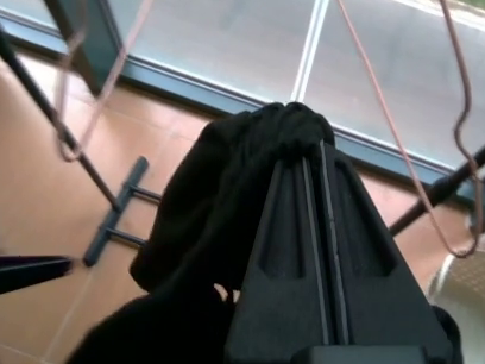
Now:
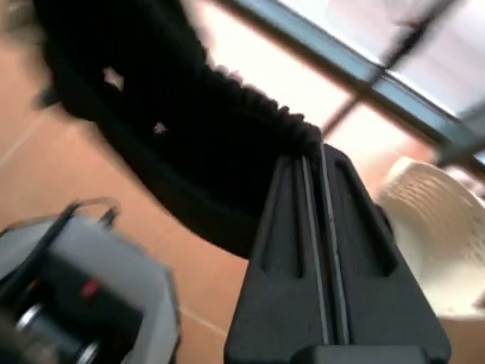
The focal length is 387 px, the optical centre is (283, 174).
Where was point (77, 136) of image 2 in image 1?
[128, 287]
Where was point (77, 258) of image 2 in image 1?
out of view
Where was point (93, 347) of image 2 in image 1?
out of view
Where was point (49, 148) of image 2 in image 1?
[104, 306]
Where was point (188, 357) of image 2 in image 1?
out of view
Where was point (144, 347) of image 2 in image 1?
out of view
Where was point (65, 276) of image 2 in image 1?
out of view
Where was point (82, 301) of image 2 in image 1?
out of view
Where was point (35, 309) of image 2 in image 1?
out of view
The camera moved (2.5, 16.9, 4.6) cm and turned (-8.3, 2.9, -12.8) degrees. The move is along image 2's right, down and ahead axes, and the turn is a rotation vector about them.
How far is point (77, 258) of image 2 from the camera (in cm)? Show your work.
Match in image 1: out of view, so can't triangulate
Depth ≈ 88.4 cm
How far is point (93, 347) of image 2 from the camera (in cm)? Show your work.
Match in image 1: out of view, so can't triangulate
Depth ≈ 89.0 cm
